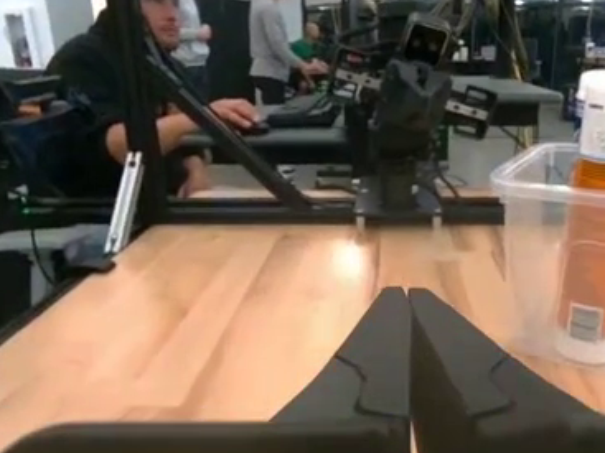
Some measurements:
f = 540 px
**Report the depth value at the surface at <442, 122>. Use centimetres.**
58.8 cm

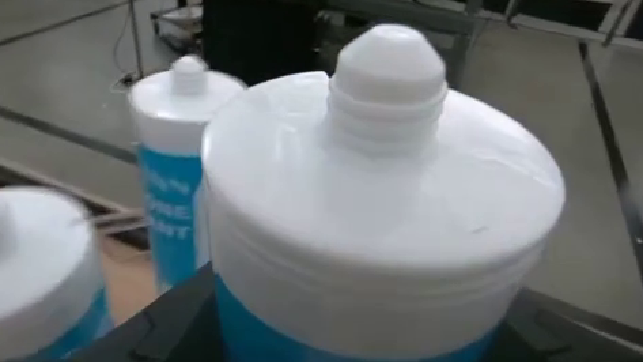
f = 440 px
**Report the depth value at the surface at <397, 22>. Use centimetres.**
235.6 cm

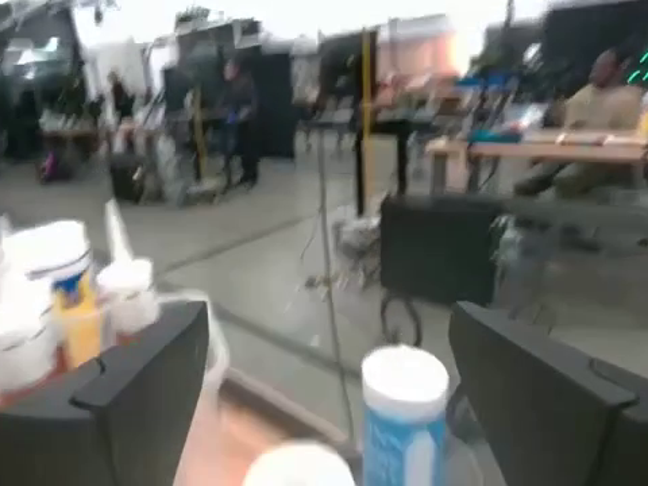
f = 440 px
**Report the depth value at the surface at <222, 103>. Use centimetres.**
477.8 cm

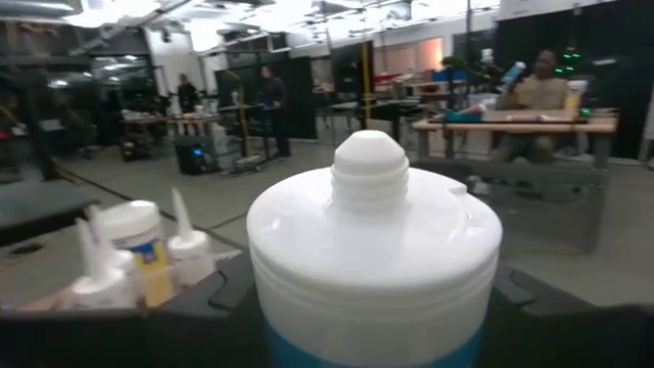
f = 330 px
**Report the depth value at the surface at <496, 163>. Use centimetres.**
232.1 cm

